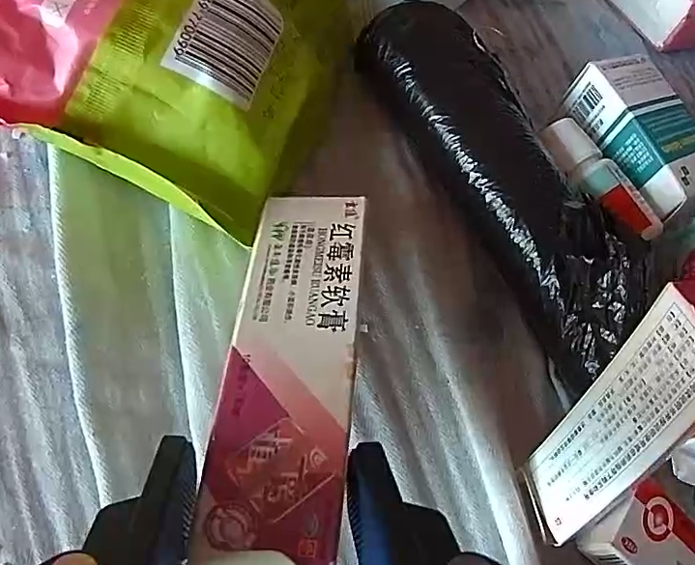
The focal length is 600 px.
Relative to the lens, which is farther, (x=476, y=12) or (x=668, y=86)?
(x=476, y=12)

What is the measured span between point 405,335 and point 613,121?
0.352 feet

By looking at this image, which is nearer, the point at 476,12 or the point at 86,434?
the point at 86,434

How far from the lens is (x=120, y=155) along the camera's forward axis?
0.469ft

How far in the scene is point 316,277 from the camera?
14.1 centimetres

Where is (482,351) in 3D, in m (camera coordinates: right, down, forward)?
(0.041, 0.020, 0.173)

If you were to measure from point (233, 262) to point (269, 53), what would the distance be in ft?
0.197

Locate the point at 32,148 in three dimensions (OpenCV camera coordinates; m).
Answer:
(-0.101, -0.045, 0.170)

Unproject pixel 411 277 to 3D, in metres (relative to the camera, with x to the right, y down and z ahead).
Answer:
(0.019, -0.001, 0.179)

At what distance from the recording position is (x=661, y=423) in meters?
0.117

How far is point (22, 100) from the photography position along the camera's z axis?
132 mm

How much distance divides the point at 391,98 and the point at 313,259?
74 mm

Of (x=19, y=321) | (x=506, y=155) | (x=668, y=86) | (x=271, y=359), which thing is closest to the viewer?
(x=271, y=359)

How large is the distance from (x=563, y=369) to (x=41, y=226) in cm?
15.9

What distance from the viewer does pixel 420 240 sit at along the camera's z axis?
0.604ft

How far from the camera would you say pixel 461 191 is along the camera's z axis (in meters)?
0.178

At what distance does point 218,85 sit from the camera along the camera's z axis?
146 mm

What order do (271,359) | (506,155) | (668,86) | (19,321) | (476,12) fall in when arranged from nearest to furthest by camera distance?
(271,359), (19,321), (506,155), (668,86), (476,12)

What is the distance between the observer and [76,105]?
137mm

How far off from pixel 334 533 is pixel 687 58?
0.304 metres

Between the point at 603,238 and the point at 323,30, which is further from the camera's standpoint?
the point at 323,30

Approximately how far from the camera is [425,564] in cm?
8.2

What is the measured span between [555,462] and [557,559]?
0.032 m
